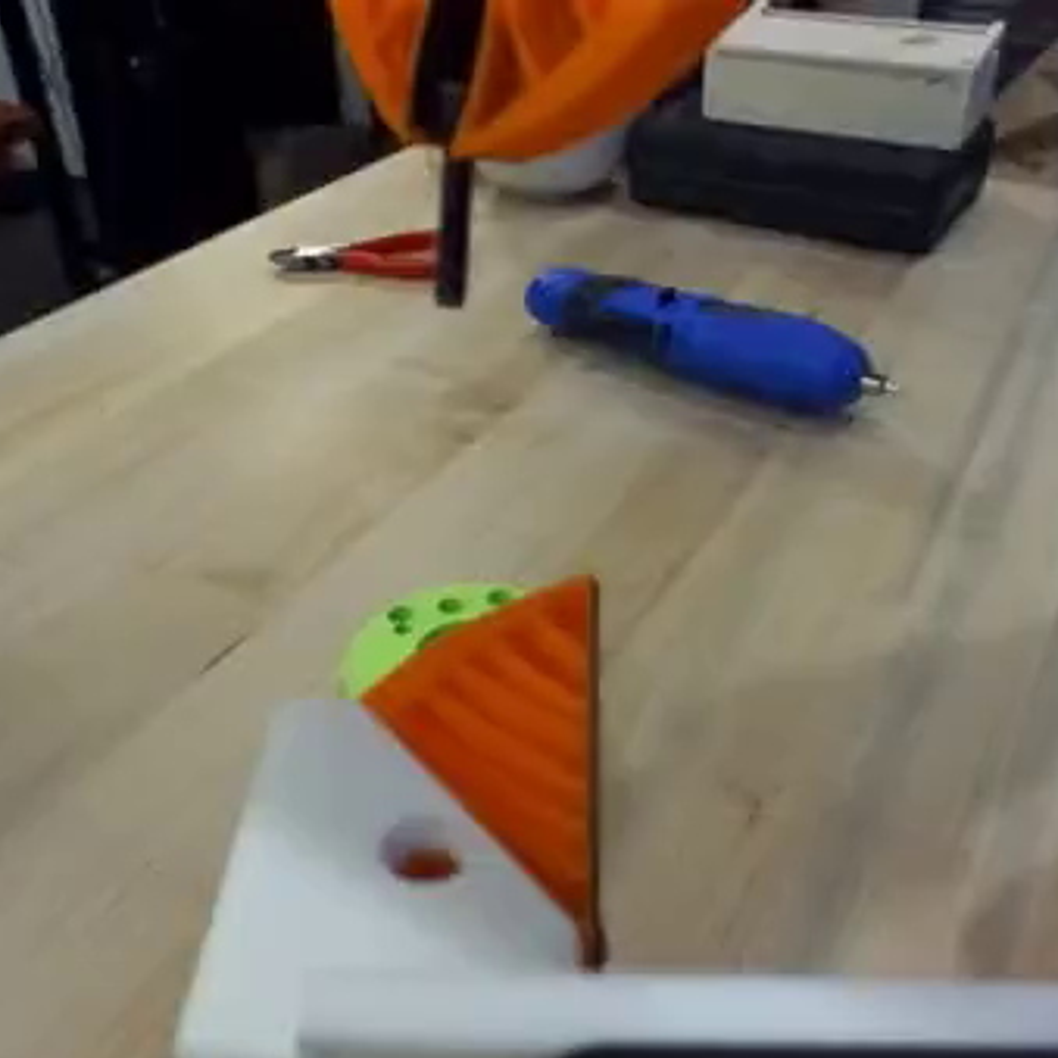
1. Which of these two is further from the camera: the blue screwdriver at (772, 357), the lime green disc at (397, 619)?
blue screwdriver
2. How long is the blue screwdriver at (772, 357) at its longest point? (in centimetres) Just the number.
21.7
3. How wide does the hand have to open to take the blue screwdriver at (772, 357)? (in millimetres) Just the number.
44
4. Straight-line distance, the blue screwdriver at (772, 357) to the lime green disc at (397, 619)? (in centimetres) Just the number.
25.6
